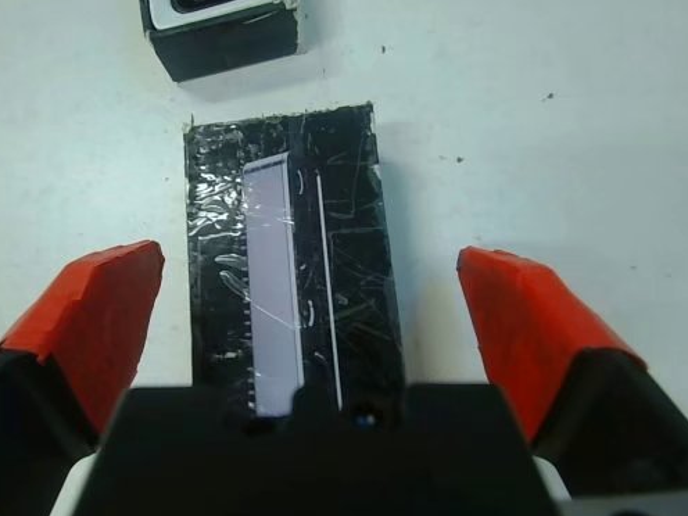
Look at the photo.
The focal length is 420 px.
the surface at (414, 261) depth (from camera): 136 mm
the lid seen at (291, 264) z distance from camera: 108 mm
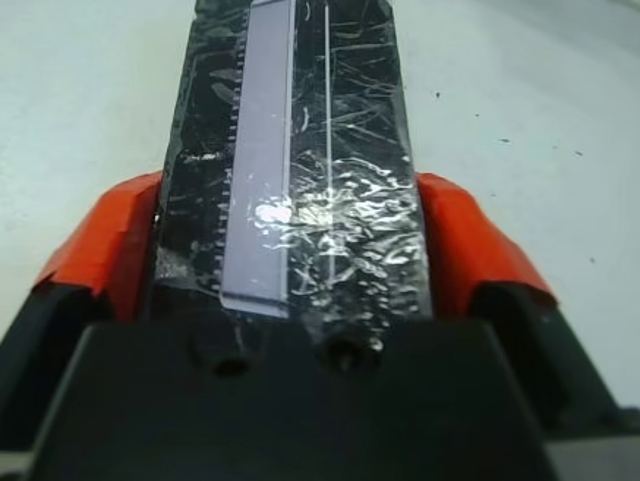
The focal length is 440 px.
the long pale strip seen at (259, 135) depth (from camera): 111 mm
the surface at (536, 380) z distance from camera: 72 mm
